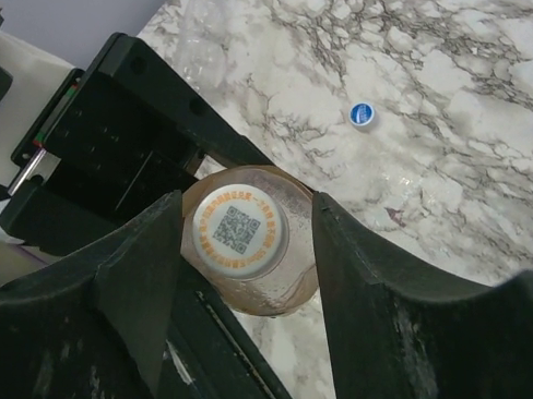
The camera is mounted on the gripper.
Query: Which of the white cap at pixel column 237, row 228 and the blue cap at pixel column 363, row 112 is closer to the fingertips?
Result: The white cap
